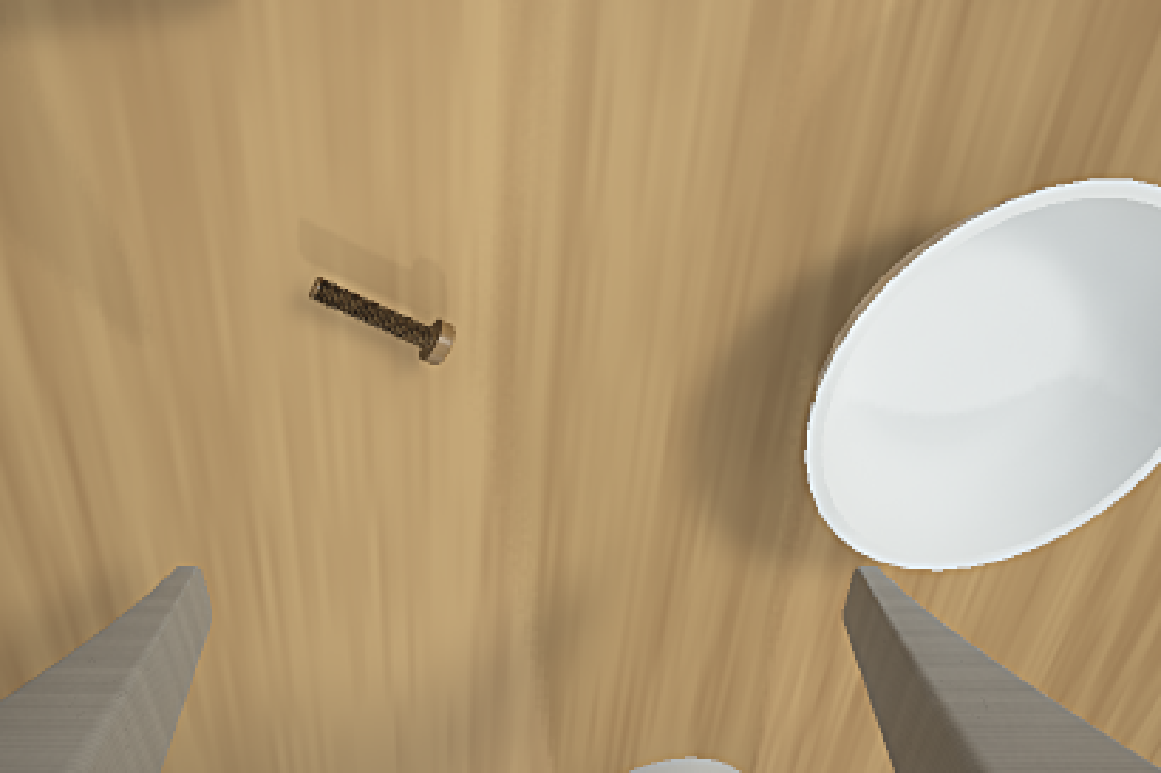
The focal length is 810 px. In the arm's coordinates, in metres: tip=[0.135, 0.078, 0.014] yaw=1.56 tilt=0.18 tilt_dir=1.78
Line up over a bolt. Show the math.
Bolt: pixel (389, 318)
Where the gripper would land: (497, 460)
Offset right in the picture ≈ -0.017 m
Offset up in the picture ≈ 0.035 m
Picture right, in the arm's axes = (cos(yaw), sin(yaw)) = (cos(1.56), sin(1.56)) = (0.011, 1.000)
Picture up, in the arm's axes = (-sin(yaw), cos(yaw)) = (-1.000, 0.011)
Move = offset right · picture right + offset up · picture up = -0.017 · (0.011, 1.000) + 0.035 · (-1.000, 0.011) = (-0.035, -0.017) m
Target = tip + move = (0.135, 0.078) + (-0.035, -0.017) = (0.100, 0.061) m
Length of the move = √((-0.035)² + (-0.017)²) = 0.039 m
Lined up before moving (within 0.02 m)? 0.039 ≥ 0.02, so no
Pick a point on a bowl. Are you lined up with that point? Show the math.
Bowl: pixel (1020, 372)
Where the gripper would land: (497, 460)
Offset right in the picture ≈ 0.107 m
Offset up in the picture ≈ 0.010 m
Picture right, in the arm's axes = (cos(yaw), sin(yaw)) = (cos(1.56), sin(1.56)) = (0.011, 1.000)
Picture up, in the arm's axes = (-sin(yaw), cos(yaw)) = (-1.000, 0.011)
Move = offset right · picture right + offset up · picture up = 0.107 · (0.011, 1.000) + 0.010 · (-1.000, 0.011) = (-0.009, 0.107) m
Target = tip + move = (0.135, 0.078) + (-0.009, 0.107) = (0.126, 0.185) m
Length of the move = √((-0.009)² + 0.107²) = 0.107 m
Lined up (within 0.02 m)? 0.107 ≥ 0.02, so no
